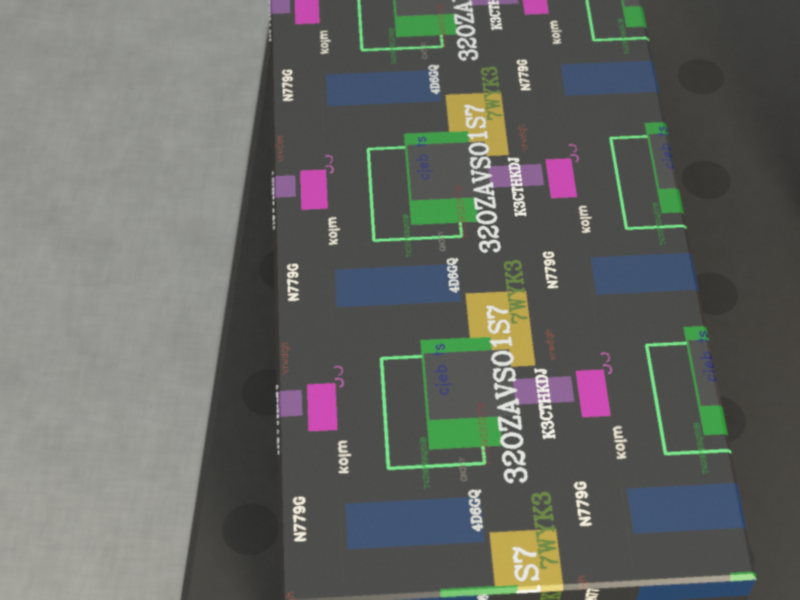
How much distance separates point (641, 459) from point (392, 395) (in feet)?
0.165

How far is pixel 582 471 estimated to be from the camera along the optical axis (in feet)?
0.978

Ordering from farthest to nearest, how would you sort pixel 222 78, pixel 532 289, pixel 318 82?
pixel 222 78 > pixel 318 82 > pixel 532 289

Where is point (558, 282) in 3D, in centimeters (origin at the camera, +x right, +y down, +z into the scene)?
(3.3, -0.4, 32.2)

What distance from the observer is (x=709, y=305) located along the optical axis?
14.46 inches

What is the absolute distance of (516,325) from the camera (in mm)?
316

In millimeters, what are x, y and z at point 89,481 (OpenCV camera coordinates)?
(-244, 142, 1210)

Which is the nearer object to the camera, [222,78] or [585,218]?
[585,218]

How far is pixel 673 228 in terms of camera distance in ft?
1.081

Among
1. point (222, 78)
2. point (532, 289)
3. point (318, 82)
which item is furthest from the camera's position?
point (222, 78)

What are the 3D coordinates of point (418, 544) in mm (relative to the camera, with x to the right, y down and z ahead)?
(3, 46, 290)

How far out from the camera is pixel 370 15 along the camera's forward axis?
1.191ft

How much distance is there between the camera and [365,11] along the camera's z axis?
14.32 inches

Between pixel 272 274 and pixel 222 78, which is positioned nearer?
pixel 272 274

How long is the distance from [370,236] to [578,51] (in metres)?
0.071

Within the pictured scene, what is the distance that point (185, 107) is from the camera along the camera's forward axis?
4.651 ft

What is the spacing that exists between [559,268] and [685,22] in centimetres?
12.3

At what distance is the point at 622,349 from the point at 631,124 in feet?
0.194

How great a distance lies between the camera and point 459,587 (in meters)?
0.285

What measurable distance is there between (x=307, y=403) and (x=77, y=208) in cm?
108.6

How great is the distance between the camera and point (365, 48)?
14.07 inches

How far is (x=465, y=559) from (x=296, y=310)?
65mm

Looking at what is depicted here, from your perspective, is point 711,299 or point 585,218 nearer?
point 585,218
